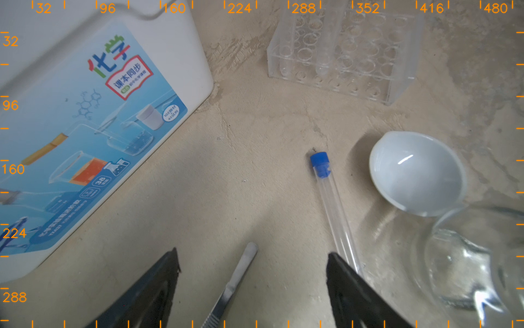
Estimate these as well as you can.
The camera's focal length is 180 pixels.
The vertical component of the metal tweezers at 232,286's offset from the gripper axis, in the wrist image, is 0.072 m down.
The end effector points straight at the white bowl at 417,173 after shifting 0.142 m to the right and 0.008 m up.
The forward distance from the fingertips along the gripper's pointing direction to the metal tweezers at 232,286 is 0.032 m.
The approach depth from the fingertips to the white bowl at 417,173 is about 0.070 m.
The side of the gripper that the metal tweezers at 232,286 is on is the left.
